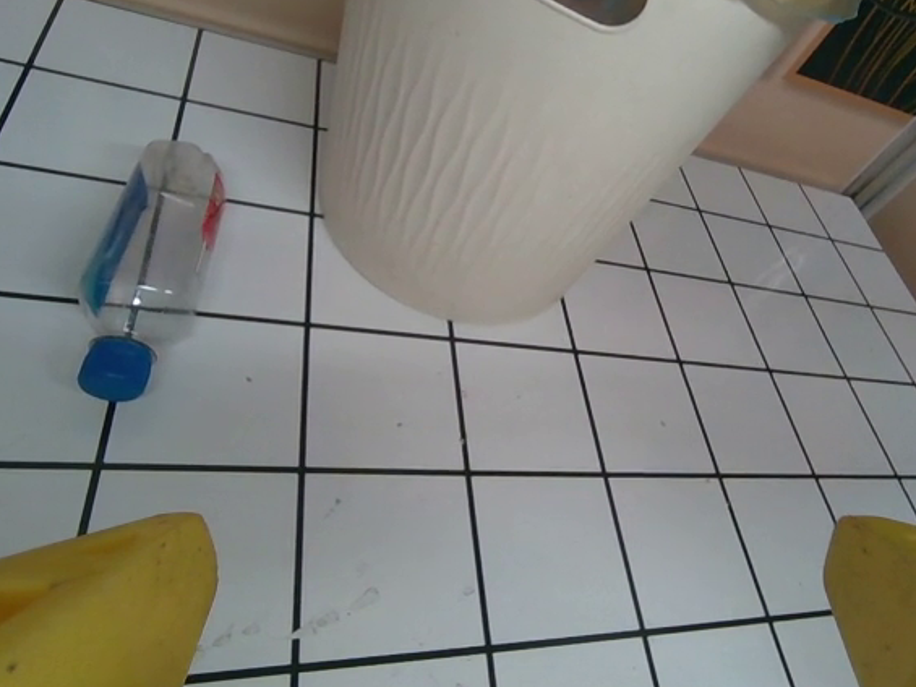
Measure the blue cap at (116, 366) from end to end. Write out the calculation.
True size ≈ 3.2 cm
Endpoints: (106, 398), (126, 337)
Size in pixels = √((126 − 106)² + (398 − 337)²) = 64 px
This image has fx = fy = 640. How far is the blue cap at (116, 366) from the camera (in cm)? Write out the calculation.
Distance = focal length × true size ÷ size in pixels = 640 × 3.2 ÷ 64 = 32.0 cm
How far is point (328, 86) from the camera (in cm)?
56.9
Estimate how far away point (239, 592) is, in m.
0.312
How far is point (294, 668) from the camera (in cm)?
30.2
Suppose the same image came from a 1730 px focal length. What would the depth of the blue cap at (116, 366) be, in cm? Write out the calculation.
Distance = focal length × true size ÷ size in pixels = 1730 × 3.2 ÷ 64 = 86.5 cm
